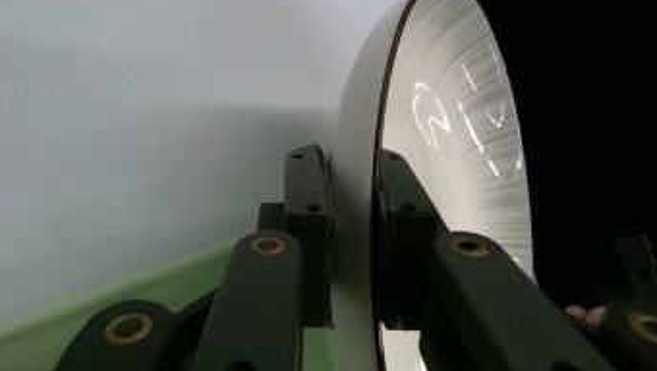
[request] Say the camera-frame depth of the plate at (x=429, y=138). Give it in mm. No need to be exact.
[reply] 192
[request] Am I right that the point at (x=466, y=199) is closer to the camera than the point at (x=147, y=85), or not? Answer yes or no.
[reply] No.
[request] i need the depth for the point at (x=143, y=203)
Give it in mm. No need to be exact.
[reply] 126
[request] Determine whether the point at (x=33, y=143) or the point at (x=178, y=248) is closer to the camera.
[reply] point at (x=33, y=143)
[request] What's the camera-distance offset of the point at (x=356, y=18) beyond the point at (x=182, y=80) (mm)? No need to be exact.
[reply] 130
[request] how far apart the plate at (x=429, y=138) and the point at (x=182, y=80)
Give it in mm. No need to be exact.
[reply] 109
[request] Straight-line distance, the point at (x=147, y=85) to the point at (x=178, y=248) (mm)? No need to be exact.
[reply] 55
